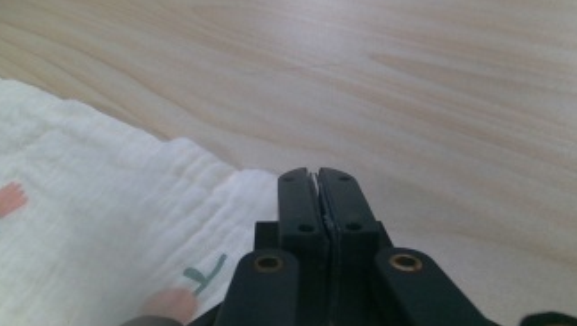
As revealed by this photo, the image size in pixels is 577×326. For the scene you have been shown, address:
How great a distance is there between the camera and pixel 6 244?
13.7 centimetres

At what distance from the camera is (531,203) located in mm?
110

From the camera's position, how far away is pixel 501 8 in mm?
156

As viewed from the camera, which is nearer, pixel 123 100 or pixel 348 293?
pixel 348 293

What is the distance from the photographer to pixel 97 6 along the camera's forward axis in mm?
219

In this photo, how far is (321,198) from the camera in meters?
0.091

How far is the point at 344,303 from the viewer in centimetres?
7.7

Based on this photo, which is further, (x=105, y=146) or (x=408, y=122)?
(x=105, y=146)

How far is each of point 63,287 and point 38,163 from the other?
0.061 meters

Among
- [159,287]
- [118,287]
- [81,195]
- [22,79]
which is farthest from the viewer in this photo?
[22,79]

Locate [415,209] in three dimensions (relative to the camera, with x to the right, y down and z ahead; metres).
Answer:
(0.038, 0.014, 0.115)

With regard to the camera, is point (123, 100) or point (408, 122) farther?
point (123, 100)

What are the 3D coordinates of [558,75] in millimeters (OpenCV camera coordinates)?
(90, -29, 132)

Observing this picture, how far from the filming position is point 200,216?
0.116 meters

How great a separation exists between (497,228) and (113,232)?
0.121 m

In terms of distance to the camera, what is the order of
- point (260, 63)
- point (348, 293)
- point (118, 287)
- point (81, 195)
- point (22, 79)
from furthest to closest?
point (22, 79)
point (260, 63)
point (81, 195)
point (118, 287)
point (348, 293)

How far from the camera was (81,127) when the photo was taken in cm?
16.5

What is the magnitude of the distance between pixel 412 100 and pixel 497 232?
0.175ft

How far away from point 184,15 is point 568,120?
0.556ft

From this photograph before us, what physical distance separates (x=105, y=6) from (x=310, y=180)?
0.607ft

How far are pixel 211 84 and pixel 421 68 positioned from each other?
8.4 centimetres

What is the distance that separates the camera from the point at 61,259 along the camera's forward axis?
0.129 m

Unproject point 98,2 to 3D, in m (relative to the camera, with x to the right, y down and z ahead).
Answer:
(-0.108, -0.091, 0.220)
